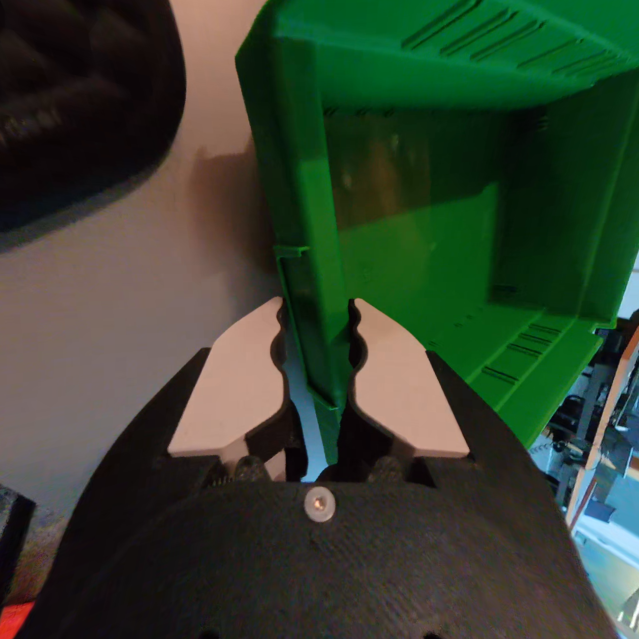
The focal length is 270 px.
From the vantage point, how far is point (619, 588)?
416.9cm

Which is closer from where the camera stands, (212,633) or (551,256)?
(212,633)

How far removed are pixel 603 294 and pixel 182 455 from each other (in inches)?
13.45

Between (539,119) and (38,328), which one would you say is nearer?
(38,328)

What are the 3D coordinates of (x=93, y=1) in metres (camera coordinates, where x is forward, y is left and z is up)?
(0.073, 0.062, 0.087)

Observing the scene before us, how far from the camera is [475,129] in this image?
8.14 inches

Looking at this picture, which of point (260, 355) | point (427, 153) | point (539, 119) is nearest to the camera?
point (260, 355)

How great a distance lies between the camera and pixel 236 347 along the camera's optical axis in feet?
0.308

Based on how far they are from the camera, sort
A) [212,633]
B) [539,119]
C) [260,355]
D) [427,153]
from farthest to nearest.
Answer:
[539,119] → [427,153] → [260,355] → [212,633]

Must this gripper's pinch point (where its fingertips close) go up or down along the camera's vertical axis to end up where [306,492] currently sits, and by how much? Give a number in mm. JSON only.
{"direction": "down", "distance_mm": 41}

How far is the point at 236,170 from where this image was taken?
122mm

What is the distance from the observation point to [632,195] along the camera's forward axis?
0.207m

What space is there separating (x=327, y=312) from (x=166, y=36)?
0.105 m

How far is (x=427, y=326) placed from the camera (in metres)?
0.236

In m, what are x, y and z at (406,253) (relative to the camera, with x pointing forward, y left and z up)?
(0.198, -0.064, 0.049)

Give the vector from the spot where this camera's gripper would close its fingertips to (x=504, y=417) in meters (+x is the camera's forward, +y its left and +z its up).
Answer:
(0.027, -0.119, -0.071)

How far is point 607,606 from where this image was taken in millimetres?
4253

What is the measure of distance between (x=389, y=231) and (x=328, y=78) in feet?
0.309

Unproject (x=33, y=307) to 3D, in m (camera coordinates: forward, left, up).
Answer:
(0.094, 0.101, 0.004)

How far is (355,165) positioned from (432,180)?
76 mm

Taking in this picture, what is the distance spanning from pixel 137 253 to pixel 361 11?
0.110 meters

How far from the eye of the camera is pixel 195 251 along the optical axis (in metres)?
0.120

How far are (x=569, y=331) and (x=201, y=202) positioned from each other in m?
0.308

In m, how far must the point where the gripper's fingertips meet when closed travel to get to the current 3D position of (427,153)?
0.135

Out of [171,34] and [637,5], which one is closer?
[171,34]

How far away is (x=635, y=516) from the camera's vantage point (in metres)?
3.895

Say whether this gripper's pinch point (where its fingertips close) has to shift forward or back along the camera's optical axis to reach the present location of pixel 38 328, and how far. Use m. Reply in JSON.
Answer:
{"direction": "back", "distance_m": 0.048}
